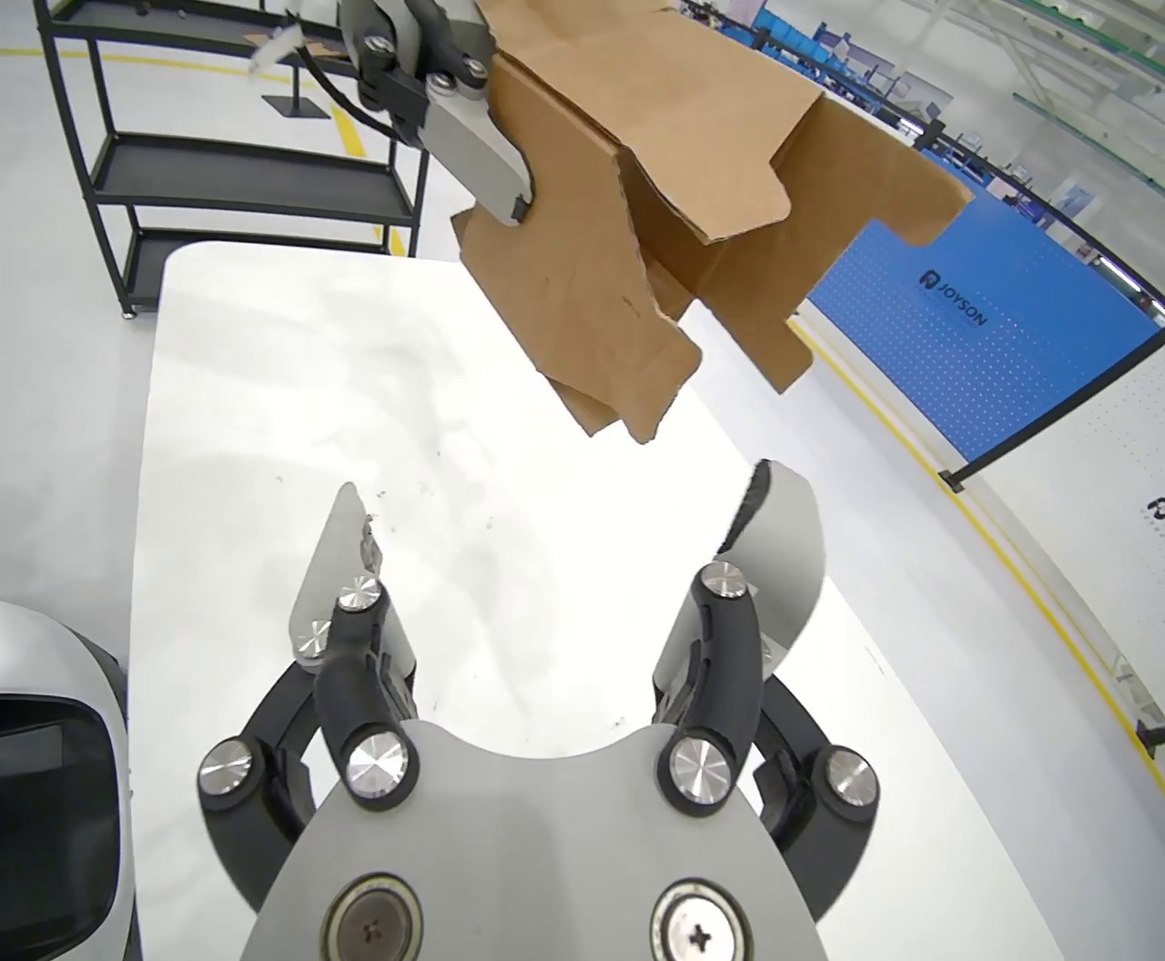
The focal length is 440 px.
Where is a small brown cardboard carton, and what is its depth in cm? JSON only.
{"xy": [689, 168], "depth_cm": 12.1}
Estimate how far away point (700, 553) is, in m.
0.430
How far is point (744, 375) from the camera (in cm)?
212.5
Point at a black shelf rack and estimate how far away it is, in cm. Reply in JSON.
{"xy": [135, 171], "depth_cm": 89.7}
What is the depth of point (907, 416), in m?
2.412
